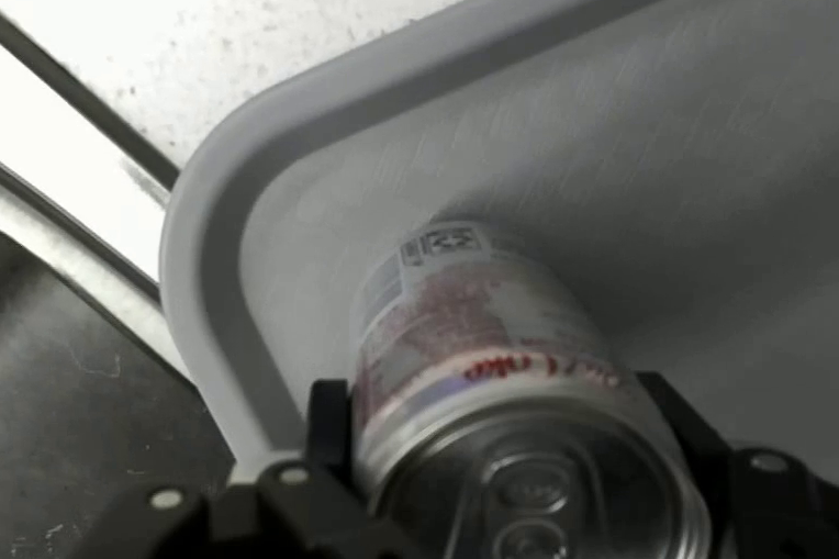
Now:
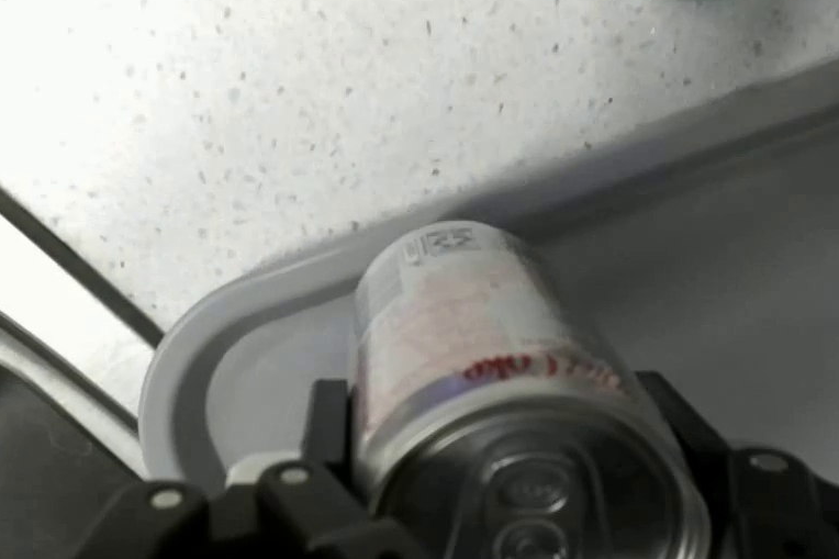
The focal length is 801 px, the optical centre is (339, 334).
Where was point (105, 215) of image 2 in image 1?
[114, 27]
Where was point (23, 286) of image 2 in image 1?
[20, 123]
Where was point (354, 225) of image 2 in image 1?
[420, 25]
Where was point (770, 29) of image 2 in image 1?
out of view
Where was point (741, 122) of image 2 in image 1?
out of view
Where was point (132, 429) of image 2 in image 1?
[158, 304]
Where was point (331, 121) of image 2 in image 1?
out of view
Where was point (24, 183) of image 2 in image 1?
out of view
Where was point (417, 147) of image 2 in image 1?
out of view
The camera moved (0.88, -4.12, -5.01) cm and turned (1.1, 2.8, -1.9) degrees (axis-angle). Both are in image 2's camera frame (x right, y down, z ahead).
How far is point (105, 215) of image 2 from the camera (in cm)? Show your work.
Match in image 1: (114, 27)
Lens distortion: small
With the camera's turn undone = (114, 27) rotated by (-1.1, -2.8, 1.9) degrees = (83, 32)
Shift in y = 32 - 215 = -183 px
Pixels from centre = 32 - 334 = -302 px
Depth = (focal length * move down - pixels from centre * move ahead) / shift = (801 * (-4.12) - (-302) * (-5.01)) / (-183) = (-3300.12 - 1513.02) / (-183) = -4813.14 / (-183) = 26.3 cm
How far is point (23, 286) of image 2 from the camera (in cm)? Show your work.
Match in image 1: (20, 123)
Lens distortion: small
With the camera's turn undone = (20, 123) rotated by (-1.1, -2.8, 1.9) degrees = (-17, 124)
Shift in y = 124 - 286 = -162 px
Pixels from centre = 124 - 334 = -210 px
Depth = (focal length * move down - pixels from centre * move ahead) / shift = (801 * (-4.12) - (-210) * (-5.01)) / (-162) = (-3300.12 - 1052.1) / (-162) = -4352.22 / (-162) = 26.9 cm
